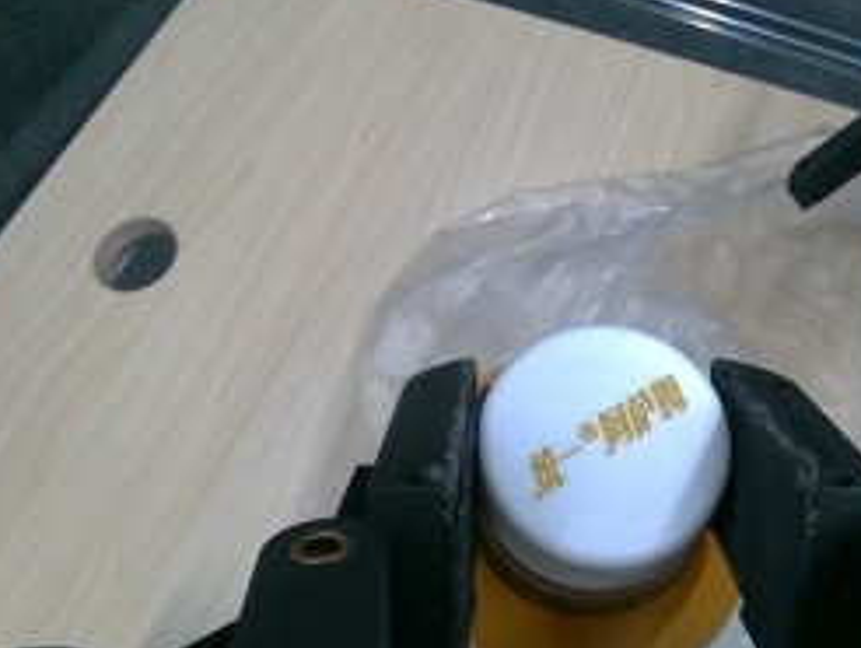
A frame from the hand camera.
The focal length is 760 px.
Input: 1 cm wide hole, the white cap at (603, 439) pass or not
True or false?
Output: false
